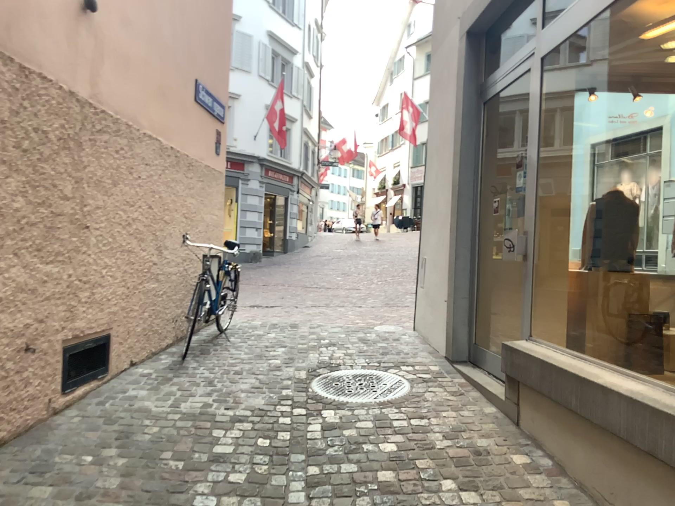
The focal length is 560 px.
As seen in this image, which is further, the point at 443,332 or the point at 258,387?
the point at 443,332

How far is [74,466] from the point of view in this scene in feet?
8.72

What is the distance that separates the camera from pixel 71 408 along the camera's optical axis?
3422 mm

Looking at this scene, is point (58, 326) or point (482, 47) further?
point (482, 47)

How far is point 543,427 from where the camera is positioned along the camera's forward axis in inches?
112

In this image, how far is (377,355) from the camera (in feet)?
16.3

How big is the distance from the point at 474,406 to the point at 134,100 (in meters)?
3.24

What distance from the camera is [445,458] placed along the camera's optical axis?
9.36 feet

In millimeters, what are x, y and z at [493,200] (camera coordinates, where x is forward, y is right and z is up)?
(4637, 1334, 439)

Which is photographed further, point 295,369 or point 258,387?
point 295,369

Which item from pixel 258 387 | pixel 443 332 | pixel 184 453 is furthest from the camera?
pixel 443 332

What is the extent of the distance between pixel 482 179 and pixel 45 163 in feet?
10.4

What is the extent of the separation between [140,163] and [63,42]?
3.99 ft

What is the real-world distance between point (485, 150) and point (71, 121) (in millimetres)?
3099

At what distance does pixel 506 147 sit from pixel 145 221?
301cm

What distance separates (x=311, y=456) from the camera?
2934 mm

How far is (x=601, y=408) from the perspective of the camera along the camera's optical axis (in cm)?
229

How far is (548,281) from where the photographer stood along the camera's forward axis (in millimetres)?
4758

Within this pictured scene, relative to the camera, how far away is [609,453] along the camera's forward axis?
2254 millimetres

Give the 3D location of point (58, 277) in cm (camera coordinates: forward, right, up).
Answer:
(323, -158, -14)

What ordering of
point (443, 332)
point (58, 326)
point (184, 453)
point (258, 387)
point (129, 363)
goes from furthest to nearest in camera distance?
point (443, 332) > point (129, 363) > point (258, 387) > point (58, 326) > point (184, 453)

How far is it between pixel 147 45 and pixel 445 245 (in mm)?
2899

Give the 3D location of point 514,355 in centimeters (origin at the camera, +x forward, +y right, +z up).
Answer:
(310, 101, -57)
